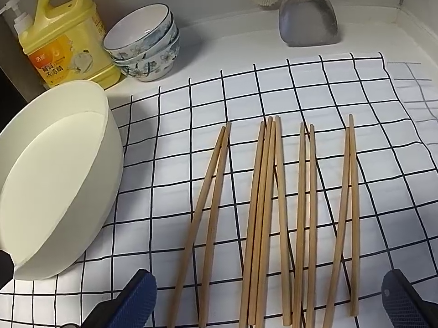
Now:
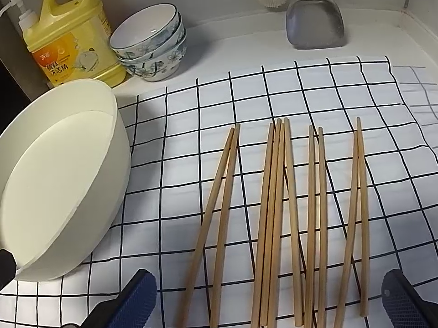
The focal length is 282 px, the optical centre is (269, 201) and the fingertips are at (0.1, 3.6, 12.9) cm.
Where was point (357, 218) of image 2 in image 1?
[347, 216]
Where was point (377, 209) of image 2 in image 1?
[368, 207]
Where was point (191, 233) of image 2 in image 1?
[181, 232]
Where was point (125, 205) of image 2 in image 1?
[117, 205]
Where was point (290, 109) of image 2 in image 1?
[282, 107]
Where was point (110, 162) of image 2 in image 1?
[101, 162]
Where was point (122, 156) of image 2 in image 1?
[113, 155]
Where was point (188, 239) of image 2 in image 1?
[178, 238]
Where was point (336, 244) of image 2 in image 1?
[326, 243]
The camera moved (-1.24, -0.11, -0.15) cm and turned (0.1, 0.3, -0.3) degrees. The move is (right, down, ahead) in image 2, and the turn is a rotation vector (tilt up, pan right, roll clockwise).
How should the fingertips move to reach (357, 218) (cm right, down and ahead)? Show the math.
In image 1: (347, 216)
Lens distortion: small
Corrected for the turn = (347, 216) rotated by (-0.1, -0.3, 0.3) degrees = (345, 217)
Disparity in x = 345 - 357 = -12 px
Pixels from centre = 345 - 269 = 76 px
Depth = (focal length * move right - pixels from centre * move ahead) / disparity = (282 * (-1.24) - 76 * (-0.15)) / (-12) = (-349.68 - (-11.4)) / (-12) = -338.28 / (-12) = 28.2 cm
Right of the camera ≈ 9.1 cm
Down from the camera ≈ 1.7 cm
From the fingertips = (right, down, depth) - fingertips = (9.1, 1.7, 28.2) - (0.1, 3.6, 12.9) = (9.0, -1.9, 15.3) cm
Between the fingers? no
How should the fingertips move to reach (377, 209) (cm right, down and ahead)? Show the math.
In image 1: (368, 207)
Lens distortion: too large to triangulate
Depth ≈ 28.0 cm
Right of the camera ≈ 11.4 cm
Down from the camera ≈ 0.8 cm
From the fingertips = (right, down, depth) - fingertips = (11.4, 0.8, 28.0) - (0.1, 3.6, 12.9) = (11.3, -2.8, 15.1) cm
Between the fingers? no
